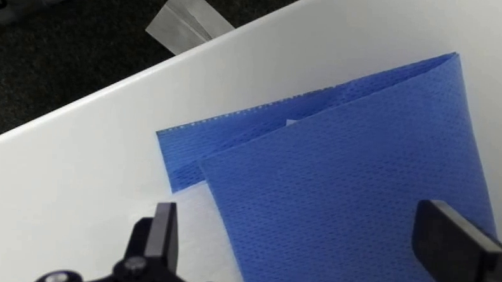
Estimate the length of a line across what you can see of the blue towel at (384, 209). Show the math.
Physical span: about 15.1 cm
Edges: (234, 250), (485, 182)
Apparent span = sqrt((485 - 234)^2 + (250 - 182)^2) = 260 px
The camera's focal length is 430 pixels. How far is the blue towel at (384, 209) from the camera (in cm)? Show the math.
Distance from the camera = focal length * physical span / apparent span = 430 * 15.1 / 260 = 25.0 cm
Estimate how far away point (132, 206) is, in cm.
26.7
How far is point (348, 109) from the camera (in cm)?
23.3
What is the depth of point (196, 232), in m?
0.257
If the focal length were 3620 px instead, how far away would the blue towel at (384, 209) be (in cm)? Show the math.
Distance from the camera = focal length * physical span / apparent span = 3620 * 15.1 / 260 = 210.2 cm
